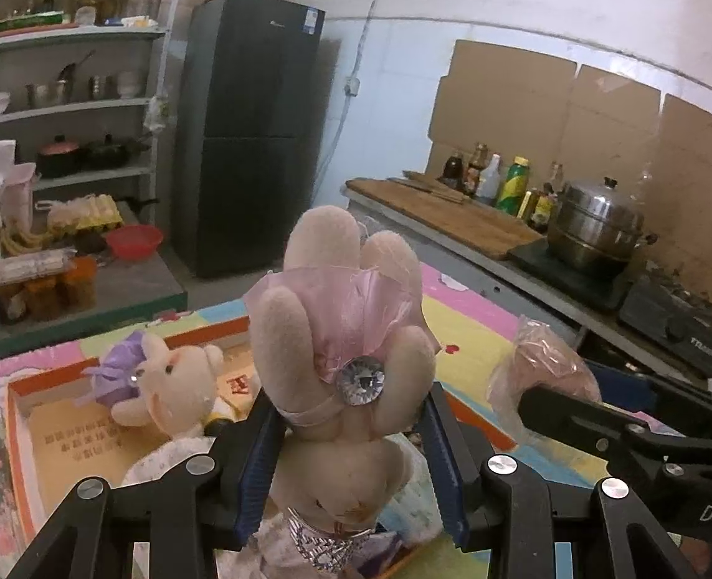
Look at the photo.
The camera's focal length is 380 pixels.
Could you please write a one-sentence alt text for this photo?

A black gripper holds a plush toy above a colourful tabletop in a kitchen.

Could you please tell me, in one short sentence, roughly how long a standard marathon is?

A standard marathon is about 42.2 kilometres long.

Does the point at x=342, y=363 appear deeper in the image than point x=257, y=180?

No

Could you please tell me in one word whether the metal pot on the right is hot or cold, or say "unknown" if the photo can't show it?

Unknown

Compare the depth of point x=628, y=343 and point x=270, y=229. Which is farther?

Point x=270, y=229

Work out how far point x=258, y=250 is from the camera's viewpoint. A rough figure will do.

2.2 meters

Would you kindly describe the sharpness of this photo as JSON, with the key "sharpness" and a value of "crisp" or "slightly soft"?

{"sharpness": "slightly soft"}

